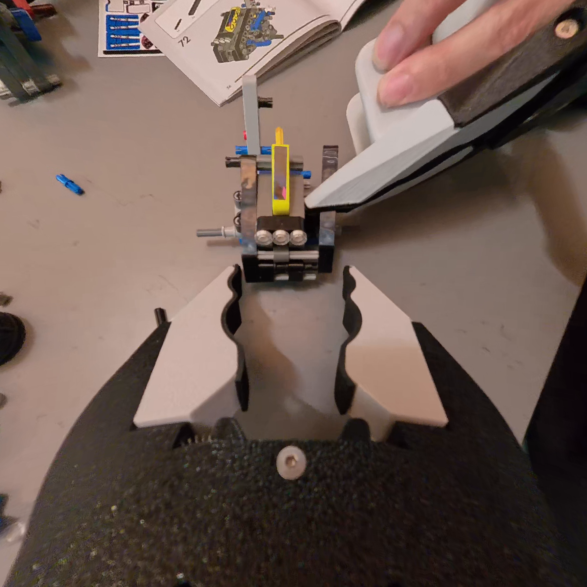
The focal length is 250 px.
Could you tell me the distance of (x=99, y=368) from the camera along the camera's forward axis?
0.134m

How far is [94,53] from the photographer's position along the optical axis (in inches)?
7.50

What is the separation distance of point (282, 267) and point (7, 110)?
0.228m

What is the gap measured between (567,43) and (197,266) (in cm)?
17.7

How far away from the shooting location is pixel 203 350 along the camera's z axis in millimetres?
80

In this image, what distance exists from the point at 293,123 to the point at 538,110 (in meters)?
0.143

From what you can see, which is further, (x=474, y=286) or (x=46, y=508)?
(x=474, y=286)

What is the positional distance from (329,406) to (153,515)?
108 mm

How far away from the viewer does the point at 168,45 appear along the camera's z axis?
0.644 ft

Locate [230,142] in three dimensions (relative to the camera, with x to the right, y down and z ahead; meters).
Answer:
(-0.045, -0.110, 0.179)

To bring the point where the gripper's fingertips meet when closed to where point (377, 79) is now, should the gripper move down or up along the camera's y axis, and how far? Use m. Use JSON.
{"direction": "up", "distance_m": 0.081}

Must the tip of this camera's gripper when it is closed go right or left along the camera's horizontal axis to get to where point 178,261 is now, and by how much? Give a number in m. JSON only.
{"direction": "left", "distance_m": 0.072}

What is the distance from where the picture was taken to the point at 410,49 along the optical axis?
100mm

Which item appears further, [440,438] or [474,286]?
[474,286]

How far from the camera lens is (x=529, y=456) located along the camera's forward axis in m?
0.137

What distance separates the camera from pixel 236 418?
133 mm

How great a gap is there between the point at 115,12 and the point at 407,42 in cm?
25.5

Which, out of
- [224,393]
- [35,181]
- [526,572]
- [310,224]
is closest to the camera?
[526,572]

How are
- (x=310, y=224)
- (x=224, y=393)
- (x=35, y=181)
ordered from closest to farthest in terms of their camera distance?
(x=224, y=393) < (x=310, y=224) < (x=35, y=181)

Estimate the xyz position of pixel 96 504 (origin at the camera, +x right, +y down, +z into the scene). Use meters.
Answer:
(-0.038, 0.040, 0.047)

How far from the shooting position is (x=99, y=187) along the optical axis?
0.162 metres

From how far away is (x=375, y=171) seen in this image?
0.108 meters

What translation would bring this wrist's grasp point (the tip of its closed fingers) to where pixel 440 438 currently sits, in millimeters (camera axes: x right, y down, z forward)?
(35, 49, -95)

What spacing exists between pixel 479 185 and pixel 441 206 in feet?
0.127

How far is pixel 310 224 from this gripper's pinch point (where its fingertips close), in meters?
0.031

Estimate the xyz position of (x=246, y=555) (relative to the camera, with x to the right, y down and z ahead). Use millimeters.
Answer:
(-7, 42, 39)

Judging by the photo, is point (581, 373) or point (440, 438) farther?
point (581, 373)
